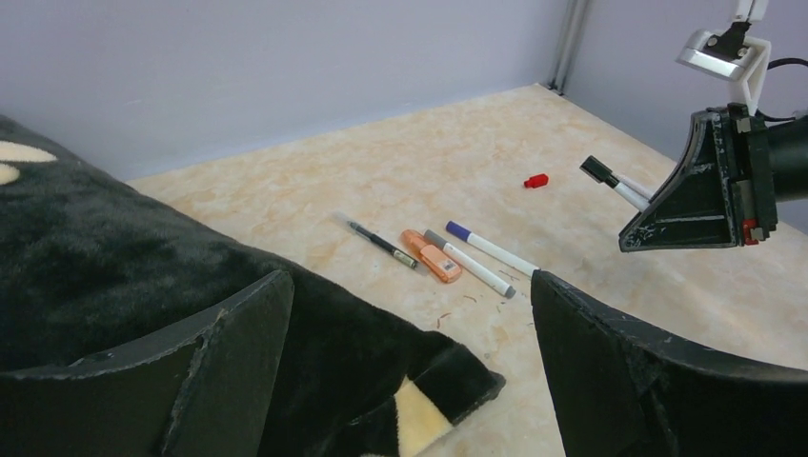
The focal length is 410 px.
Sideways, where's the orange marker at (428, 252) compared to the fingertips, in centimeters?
Right by 1.9 cm
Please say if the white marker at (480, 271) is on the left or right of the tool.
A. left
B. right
B
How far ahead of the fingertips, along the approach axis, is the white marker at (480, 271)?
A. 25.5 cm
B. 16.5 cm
B
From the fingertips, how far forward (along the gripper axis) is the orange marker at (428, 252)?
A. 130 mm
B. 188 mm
B
